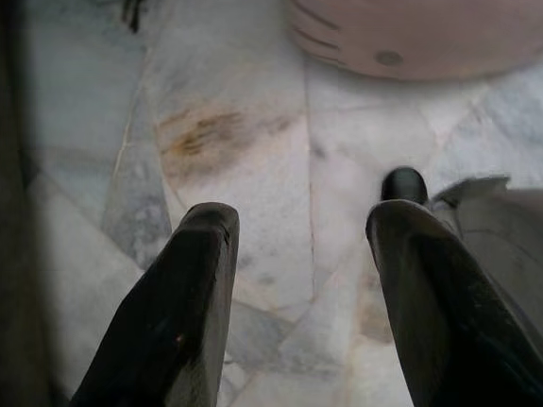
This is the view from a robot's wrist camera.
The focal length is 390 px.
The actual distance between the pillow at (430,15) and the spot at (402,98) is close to 23 centimeters.
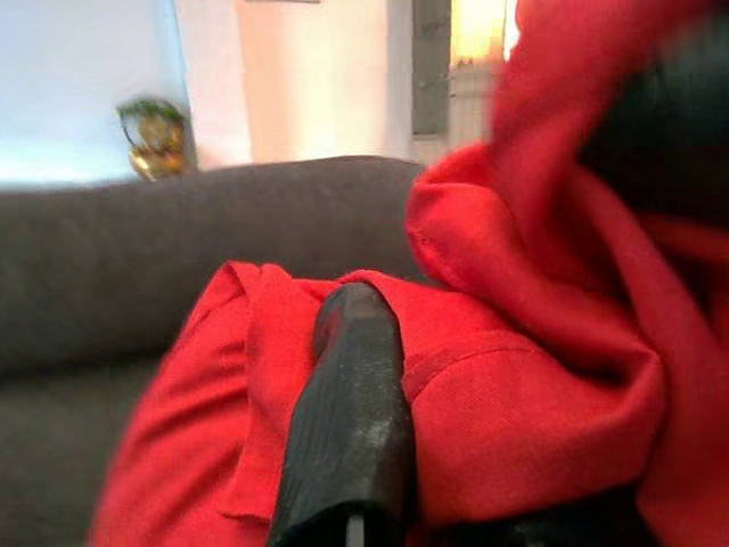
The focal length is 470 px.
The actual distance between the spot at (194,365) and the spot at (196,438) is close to 2 centimeters.
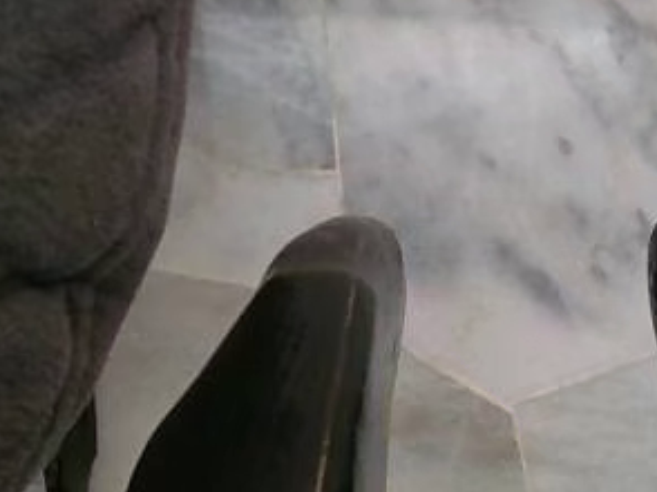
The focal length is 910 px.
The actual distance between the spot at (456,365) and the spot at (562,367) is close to 9 centimeters.
